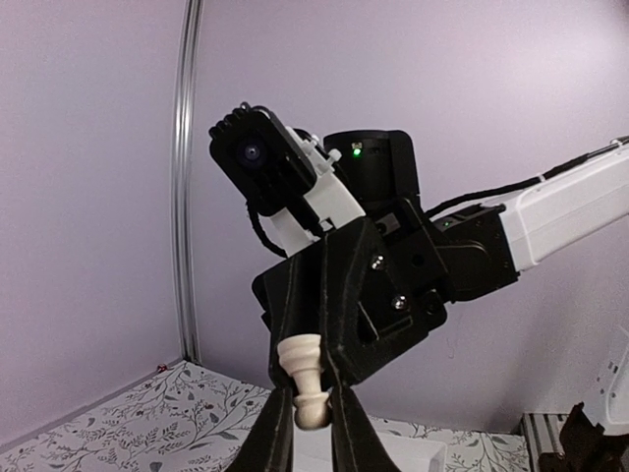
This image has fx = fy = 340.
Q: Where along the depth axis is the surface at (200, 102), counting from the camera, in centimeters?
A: The surface at (200, 102) sits about 66.6 centimeters away.
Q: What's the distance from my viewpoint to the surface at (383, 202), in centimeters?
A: Roughly 22.9 centimeters.
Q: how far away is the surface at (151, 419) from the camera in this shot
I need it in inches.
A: 18.2 inches, roughly.
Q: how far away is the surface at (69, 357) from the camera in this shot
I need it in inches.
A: The depth is 18.0 inches.
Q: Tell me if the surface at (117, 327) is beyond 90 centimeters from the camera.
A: nope
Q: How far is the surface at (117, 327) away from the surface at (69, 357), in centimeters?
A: About 12.2 centimeters apart.
